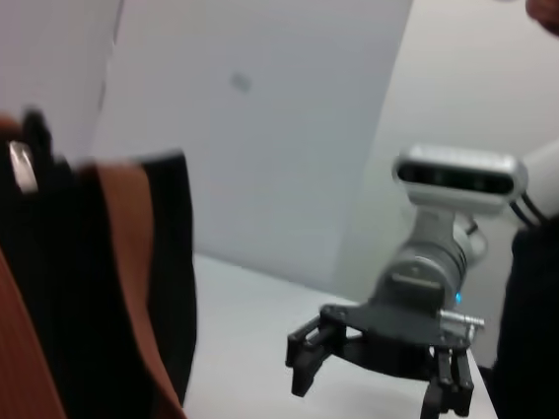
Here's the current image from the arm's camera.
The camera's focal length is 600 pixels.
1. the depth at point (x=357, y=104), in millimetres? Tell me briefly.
The depth of point (x=357, y=104) is 873 mm.
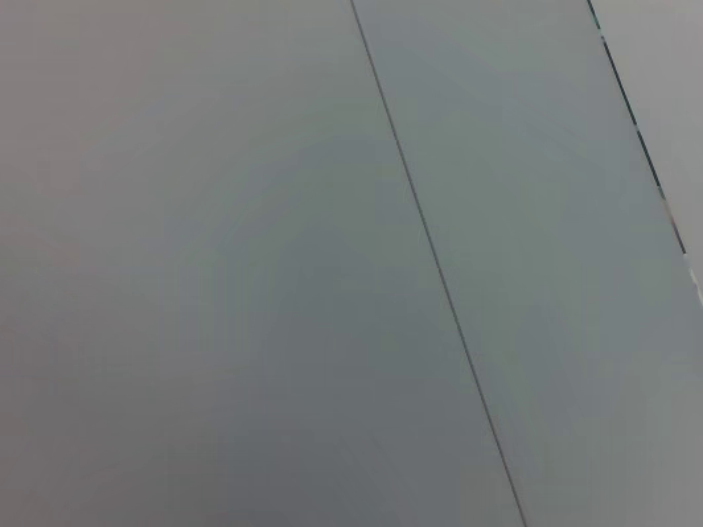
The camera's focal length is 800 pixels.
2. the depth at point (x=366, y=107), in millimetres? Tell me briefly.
The depth of point (x=366, y=107) is 612 mm.
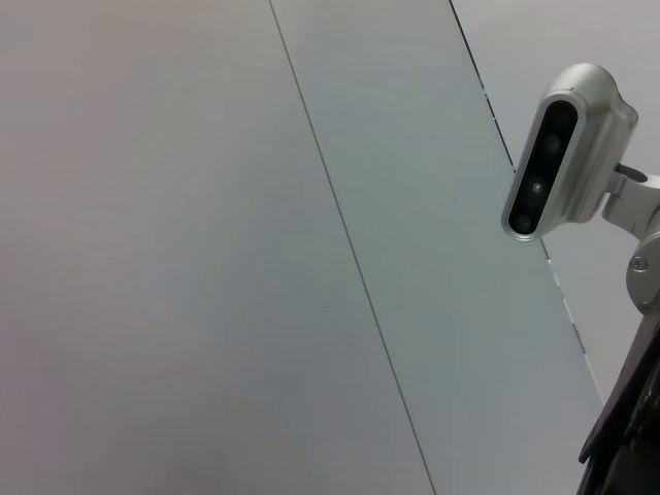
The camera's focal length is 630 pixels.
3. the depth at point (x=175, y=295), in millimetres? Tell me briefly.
The depth of point (x=175, y=295) is 449 mm.
